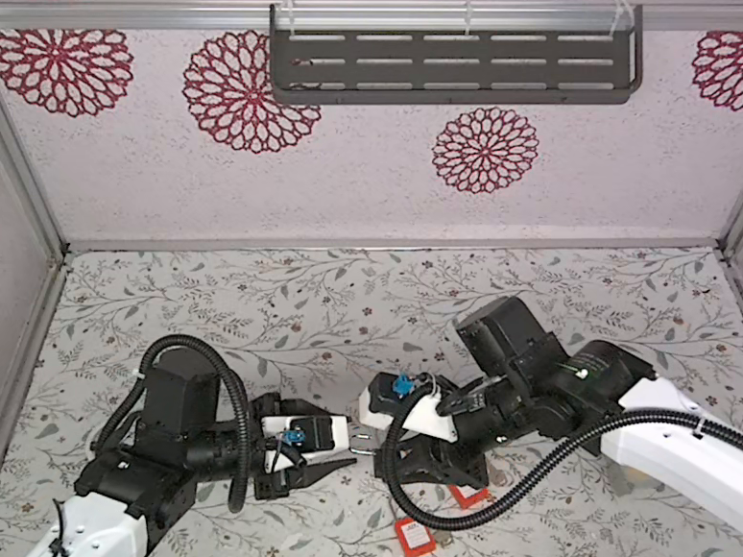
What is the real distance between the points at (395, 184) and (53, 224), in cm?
58.5
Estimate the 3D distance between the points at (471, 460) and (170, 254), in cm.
73.1
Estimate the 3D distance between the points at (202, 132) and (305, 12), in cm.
27.0
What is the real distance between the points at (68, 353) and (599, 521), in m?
0.802
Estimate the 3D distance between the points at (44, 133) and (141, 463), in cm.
70.6
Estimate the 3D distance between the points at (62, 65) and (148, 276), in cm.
34.7
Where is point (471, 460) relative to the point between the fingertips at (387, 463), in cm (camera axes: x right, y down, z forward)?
7.9, -1.6, -6.4
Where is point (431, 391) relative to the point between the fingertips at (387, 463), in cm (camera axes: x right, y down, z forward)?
3.6, -8.7, -10.6
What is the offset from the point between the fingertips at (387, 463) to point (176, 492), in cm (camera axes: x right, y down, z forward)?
-17.9, -0.9, -15.8
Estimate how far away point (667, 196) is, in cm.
122.4
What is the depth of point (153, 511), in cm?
57.3
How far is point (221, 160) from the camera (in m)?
1.147
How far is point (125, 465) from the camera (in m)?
0.595
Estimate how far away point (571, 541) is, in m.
0.910
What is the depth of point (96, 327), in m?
1.123
